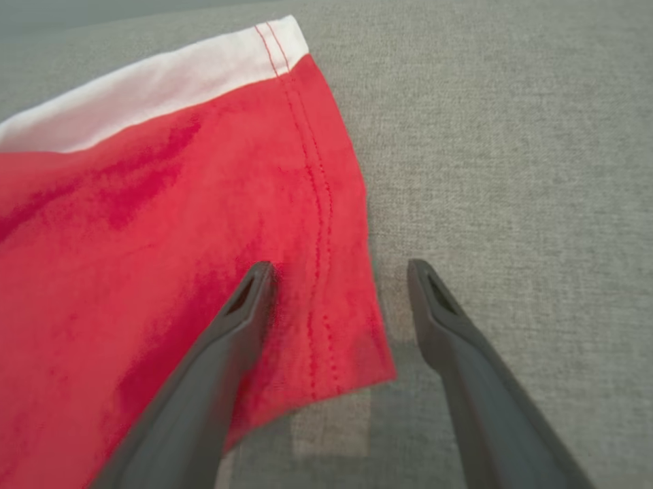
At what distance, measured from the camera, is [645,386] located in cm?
8.8

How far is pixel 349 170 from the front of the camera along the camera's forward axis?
12.2cm

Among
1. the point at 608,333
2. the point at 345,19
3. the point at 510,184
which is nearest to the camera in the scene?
the point at 608,333

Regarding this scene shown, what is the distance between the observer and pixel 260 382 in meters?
0.10

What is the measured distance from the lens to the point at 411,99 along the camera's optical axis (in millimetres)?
139

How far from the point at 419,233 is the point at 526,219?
0.116ft

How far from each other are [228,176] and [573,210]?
12.0 centimetres

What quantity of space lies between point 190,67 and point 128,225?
7.1 cm

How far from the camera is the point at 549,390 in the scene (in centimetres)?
9.1

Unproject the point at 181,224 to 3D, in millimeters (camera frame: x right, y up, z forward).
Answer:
(-52, 7, 120)

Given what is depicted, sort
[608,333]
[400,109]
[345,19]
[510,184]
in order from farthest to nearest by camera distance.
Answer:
[345,19] > [400,109] > [510,184] > [608,333]

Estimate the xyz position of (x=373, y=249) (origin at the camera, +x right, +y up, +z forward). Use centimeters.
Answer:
(1.6, -0.2, 11.4)

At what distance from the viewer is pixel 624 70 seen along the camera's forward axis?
5.16 inches

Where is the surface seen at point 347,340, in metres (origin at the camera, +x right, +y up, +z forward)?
(0.006, -0.029, 0.102)

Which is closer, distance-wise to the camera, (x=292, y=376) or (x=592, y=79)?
(x=292, y=376)

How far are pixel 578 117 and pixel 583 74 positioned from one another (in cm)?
2.5

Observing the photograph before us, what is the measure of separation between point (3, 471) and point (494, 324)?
0.508 feet

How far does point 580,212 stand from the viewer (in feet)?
0.36

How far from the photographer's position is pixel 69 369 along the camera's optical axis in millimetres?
107

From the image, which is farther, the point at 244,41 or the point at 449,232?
the point at 244,41

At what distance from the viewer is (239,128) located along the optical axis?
0.438 feet

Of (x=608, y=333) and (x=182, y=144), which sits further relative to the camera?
(x=182, y=144)

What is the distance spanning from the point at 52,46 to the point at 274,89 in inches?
7.55
